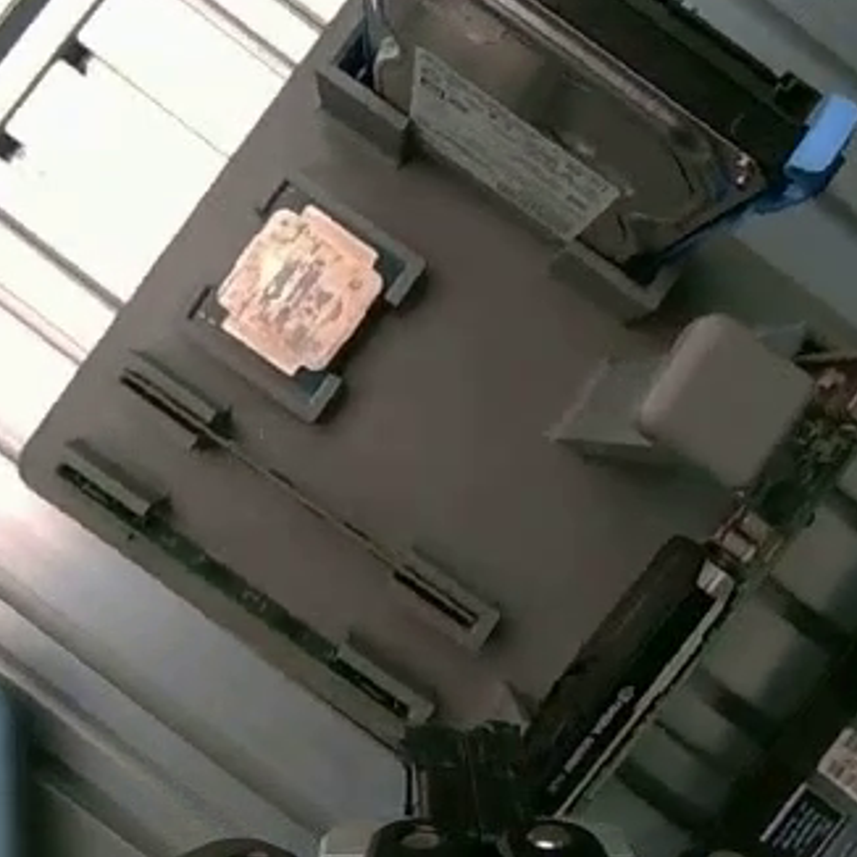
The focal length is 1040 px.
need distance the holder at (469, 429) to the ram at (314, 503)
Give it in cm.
5.7 cm
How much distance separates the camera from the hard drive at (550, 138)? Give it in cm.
24.9 cm
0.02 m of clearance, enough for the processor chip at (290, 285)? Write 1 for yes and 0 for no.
0
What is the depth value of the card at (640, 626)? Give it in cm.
28.8 cm
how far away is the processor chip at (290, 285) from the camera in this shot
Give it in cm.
33.3 cm
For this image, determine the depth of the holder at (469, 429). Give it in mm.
347 mm
